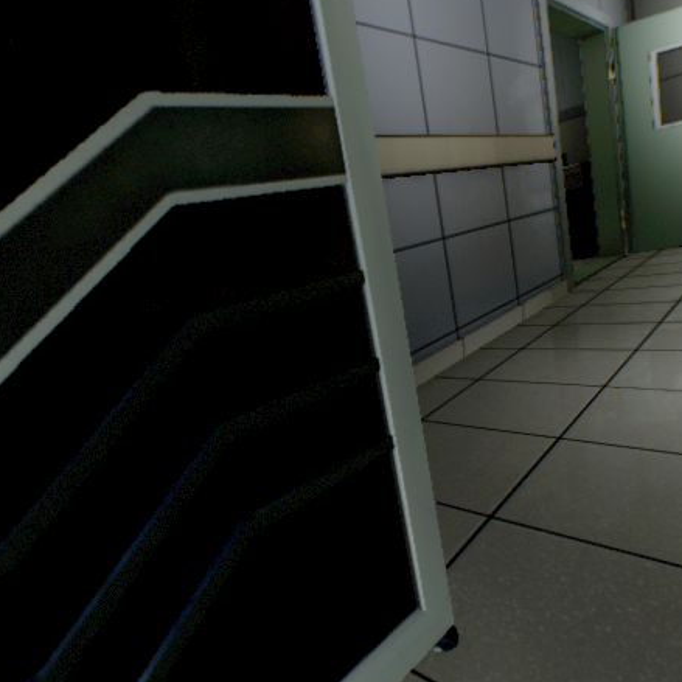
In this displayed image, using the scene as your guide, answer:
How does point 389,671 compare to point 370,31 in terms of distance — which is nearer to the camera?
point 389,671

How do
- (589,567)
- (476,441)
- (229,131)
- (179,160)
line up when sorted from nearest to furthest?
(179,160) < (229,131) < (589,567) < (476,441)

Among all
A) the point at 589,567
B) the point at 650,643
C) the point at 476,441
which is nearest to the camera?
the point at 650,643

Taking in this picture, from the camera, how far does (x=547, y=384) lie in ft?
7.14

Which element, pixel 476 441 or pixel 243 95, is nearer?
pixel 243 95

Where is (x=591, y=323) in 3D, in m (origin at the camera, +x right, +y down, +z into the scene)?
(1.39, -0.10, 3.00)

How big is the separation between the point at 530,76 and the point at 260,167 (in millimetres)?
3549

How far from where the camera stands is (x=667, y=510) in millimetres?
1257

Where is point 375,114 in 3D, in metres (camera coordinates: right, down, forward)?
(0.14, -1.00, 2.22)

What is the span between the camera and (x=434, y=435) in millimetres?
1854

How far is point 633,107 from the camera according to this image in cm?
486

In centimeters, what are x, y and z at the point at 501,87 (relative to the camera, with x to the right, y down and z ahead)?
(96, -156, 319)

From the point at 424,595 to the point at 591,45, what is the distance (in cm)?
552

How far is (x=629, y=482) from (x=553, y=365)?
3.46ft

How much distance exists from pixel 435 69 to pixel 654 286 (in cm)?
219

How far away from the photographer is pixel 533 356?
2581 mm

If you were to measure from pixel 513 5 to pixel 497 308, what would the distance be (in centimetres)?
197

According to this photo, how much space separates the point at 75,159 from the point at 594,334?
2780 mm

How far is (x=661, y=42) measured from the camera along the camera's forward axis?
4700 millimetres

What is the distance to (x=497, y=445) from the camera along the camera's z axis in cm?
171

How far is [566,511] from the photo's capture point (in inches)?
51.3

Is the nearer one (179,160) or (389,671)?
(179,160)

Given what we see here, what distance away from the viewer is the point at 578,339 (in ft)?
8.98
